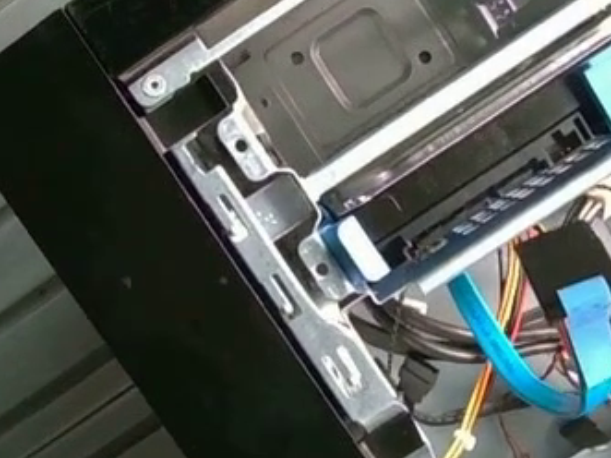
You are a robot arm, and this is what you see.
Euclidean distance the disk seen at (515, 200) to the computer case wall seen at (119, 252) (inches): 4
3D dist point (539, 133) to point (567, 403) (inches): 3
point (283, 222) to point (600, 305) dist (inches): 3
proximity winner point (600, 305) vs the computer case wall seen at (119, 252): point (600, 305)
sensor-to-disk seen at (515, 200) distance (inches): 7
